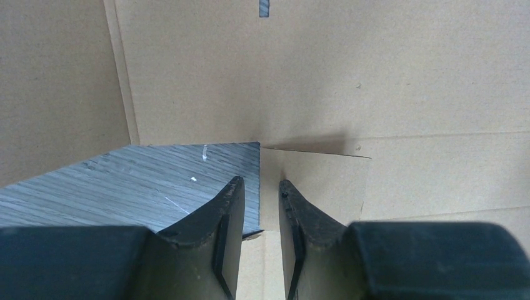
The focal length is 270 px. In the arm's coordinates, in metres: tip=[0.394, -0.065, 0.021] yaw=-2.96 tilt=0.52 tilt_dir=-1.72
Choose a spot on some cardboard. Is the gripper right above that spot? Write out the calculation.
Cardboard: at (52, 42)
Going straight down, the gripper lands at: (256, 173)
Offset right in the picture ~ -0.085 m
Offset up in the picture ~ 0.074 m
Picture right, in the arm's axes = (cos(yaw), sin(yaw)) = (cos(-2.96), sin(-2.96)) = (-0.984, -0.181)
Picture up, in the arm's axes = (-sin(yaw), cos(yaw)) = (0.181, -0.984)
Move = offset right * picture right + offset up * picture up = -0.085 * (-0.984, -0.181) + 0.074 * (0.181, -0.984) = (0.097, -0.057) m
New position = tip + move = (0.394, -0.065) + (0.097, -0.057) = (0.491, -0.122) m
Distance to move = sqrt(0.097**2 + (-0.057)**2) = 0.113 m
Lined up (within 0.02 m)? 0.113 >= 0.02, so no
